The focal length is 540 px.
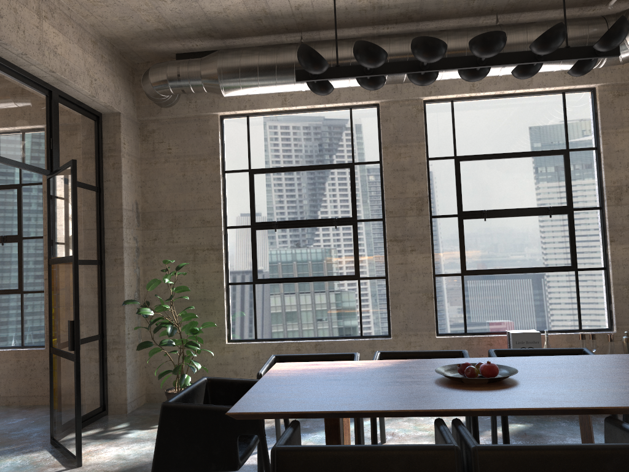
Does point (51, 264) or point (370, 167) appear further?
point (370, 167)

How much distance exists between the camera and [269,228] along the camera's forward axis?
600 cm

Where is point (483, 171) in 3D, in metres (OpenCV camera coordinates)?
(1.80, -0.69, 5.79)

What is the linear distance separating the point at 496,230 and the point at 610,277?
4.01 feet

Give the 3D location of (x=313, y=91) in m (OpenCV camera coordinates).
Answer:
(-0.01, -0.90, 3.38)

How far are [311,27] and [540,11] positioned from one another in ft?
7.32

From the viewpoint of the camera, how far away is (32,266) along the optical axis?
20.6 feet

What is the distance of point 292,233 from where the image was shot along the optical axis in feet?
19.6

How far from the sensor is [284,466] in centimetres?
202

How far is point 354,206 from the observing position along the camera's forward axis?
19.4 feet

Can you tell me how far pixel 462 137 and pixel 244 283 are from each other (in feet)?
9.34

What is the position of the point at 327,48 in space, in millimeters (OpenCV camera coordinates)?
(121, -1801, 5228)

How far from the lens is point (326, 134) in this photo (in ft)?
19.7

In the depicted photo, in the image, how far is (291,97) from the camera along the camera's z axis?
19.4 feet

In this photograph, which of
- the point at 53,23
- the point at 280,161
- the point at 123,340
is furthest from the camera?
the point at 280,161

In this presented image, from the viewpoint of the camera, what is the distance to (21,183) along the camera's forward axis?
6353mm

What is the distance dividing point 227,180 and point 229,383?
3093 mm

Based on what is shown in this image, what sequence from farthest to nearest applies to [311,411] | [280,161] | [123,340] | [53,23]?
[280,161] > [123,340] > [53,23] > [311,411]

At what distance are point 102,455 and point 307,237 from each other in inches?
113

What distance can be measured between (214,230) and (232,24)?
7.01ft

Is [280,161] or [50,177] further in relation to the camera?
[280,161]

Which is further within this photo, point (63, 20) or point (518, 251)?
point (518, 251)

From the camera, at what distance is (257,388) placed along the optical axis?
2968 millimetres
